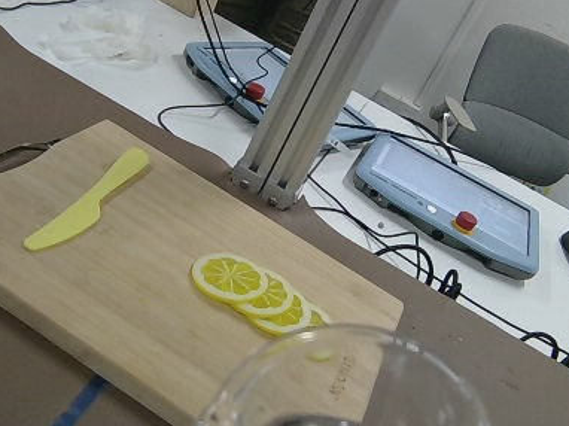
**Looking at this photo, what's the depth of the spot at pixel (84, 385), in meters? Answer in JSON.**
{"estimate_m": 0.435}

**Measure the straight-line distance from the spot at pixel (84, 385) to the spot at pixel (252, 390). Use meters. Answer in JSON.**
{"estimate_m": 0.206}

**Is the spot at pixel (130, 99) more than 2 m from where the picture was taken? Answer in JSON.**
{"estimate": false}

**Determine the additional camera distance of the spot at pixel (61, 186) over the spot at pixel (252, 390). Use meters. Answer in JSON.**
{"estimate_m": 0.280}

